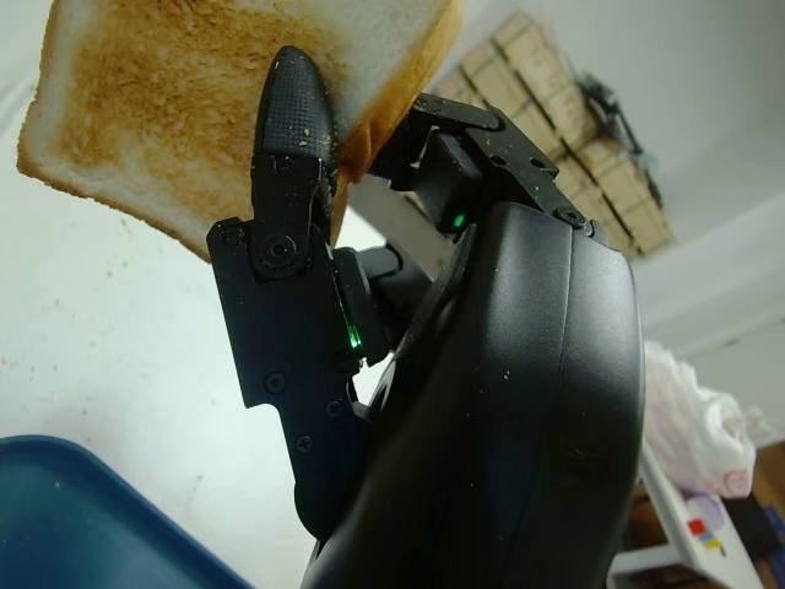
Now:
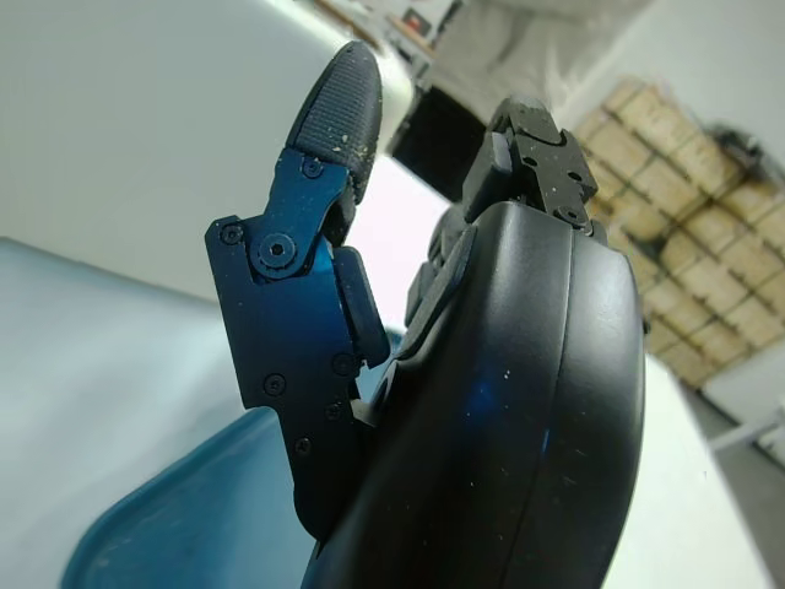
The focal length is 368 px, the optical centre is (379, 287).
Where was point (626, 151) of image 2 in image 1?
[507, 91]
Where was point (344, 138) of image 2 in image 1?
moved
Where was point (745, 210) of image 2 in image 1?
[593, 164]
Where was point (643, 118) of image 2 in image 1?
[526, 58]
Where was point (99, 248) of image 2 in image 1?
out of view
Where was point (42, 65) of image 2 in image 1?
out of view
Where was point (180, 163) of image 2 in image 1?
out of view
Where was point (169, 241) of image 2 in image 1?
out of view
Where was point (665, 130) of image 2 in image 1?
[543, 75]
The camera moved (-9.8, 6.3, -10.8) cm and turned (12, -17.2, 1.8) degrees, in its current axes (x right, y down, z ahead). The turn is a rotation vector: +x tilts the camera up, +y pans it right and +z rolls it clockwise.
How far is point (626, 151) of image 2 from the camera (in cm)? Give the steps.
In image 1: (507, 91)
Lens distortion: small
With the camera's turn undone = (507, 91) rotated by (-12, 17.2, -1.8) degrees = (624, 154)
Disparity in y = 154 − 151 = 3 px, too small to triangulate
Estimated depth ≈ 278.7 cm
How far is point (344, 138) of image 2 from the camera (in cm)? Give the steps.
In image 1: it moved, so can't triangulate
Estimated depth ≈ 7.6 cm
